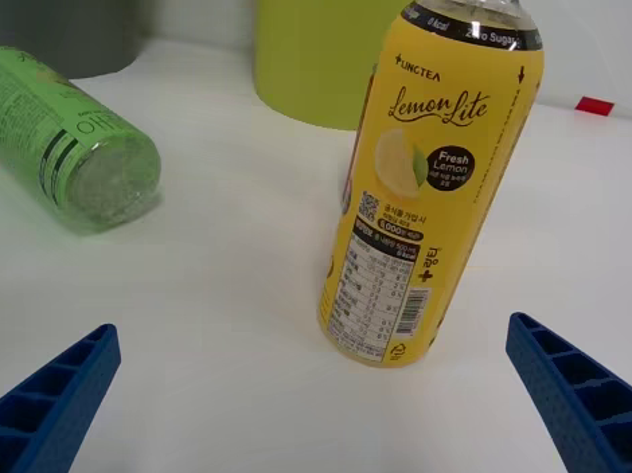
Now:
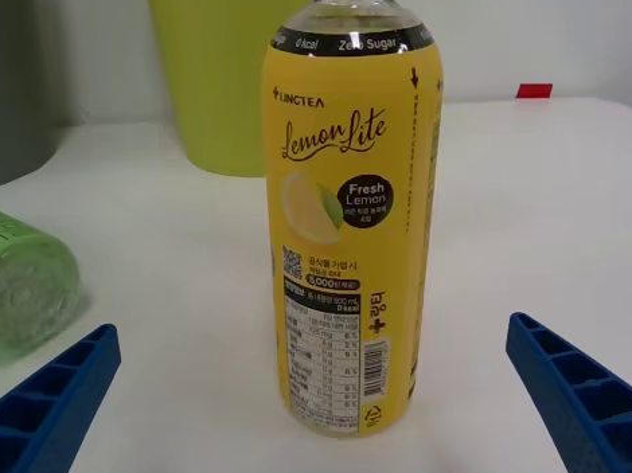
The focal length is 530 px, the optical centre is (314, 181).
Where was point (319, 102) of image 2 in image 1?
[436, 76]
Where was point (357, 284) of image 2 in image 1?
[420, 236]
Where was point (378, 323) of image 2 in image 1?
[427, 274]
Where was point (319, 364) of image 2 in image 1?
[366, 297]
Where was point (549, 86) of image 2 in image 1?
[610, 105]
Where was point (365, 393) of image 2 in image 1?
[397, 330]
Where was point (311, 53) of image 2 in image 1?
[438, 32]
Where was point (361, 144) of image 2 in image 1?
[461, 120]
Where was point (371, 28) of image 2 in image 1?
[497, 24]
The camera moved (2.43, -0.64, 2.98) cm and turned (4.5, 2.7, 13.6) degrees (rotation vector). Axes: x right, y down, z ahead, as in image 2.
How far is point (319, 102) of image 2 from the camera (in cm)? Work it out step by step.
Match in image 1: (436, 76)
Lens distortion: small
Corrected for the turn = (436, 76) rotated by (-4.5, -2.7, -13.6) degrees = (386, 97)
Shift in x = 386 - 319 = 67 px
Pixels from centre = 386 - 314 = 72 px
Depth = (focal length * move right - pixels from centre * move ahead) / shift = (530 * 2.43 - 72 * 2.98) / 67 = (1287.9 - 214.56) / 67 = 1073.34 / 67 = 16.0 cm
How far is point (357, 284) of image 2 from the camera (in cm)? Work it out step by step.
Match in image 1: (420, 236)
Lens distortion: small
Corrected for the turn = (420, 236) rotated by (-4.5, -2.7, -13.6) degrees = (410, 254)
Shift in x = 410 - 357 = 53 px
Pixels from centre = 410 - 314 = 96 px
Depth = (focal length * move right - pixels from centre * move ahead) / shift = (530 * 2.43 - 96 * 2.98) / 53 = (1287.9 - 286.08) / 53 = 1001.82 / 53 = 18.9 cm
